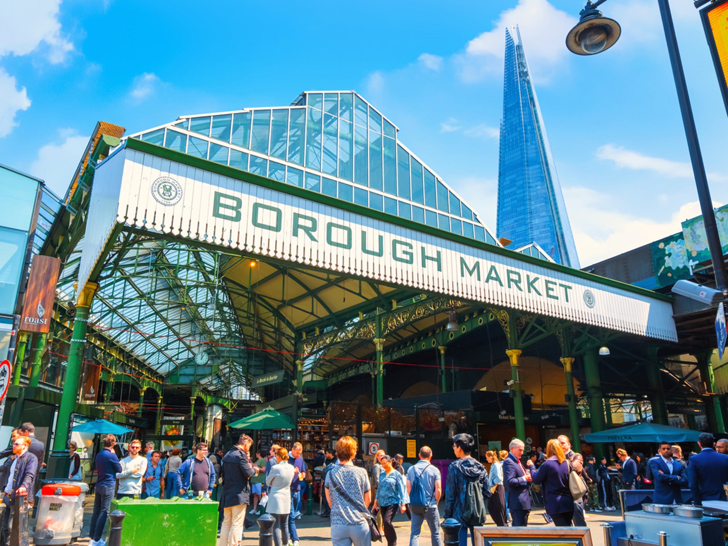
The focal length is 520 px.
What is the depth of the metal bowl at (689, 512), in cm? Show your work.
Edge pixels: (672, 510), (703, 512)
Actual span: about 26.6 cm
Span in pixels = sqrt((703 - 672)^2 + (512 - 510)^2) = 31 px
Depth = focal length * actual span / span in pixels = 520 * 26.6 / 31 = 446.2 cm
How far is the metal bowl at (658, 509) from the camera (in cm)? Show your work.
Edge pixels: (641, 507), (672, 509)
Actual span: about 27.9 cm
Span in pixels = sqrt((672 - 641)^2 + (509 - 507)^2) = 31 px
Depth = focal length * actual span / span in pixels = 520 * 27.9 / 31 = 468.0 cm
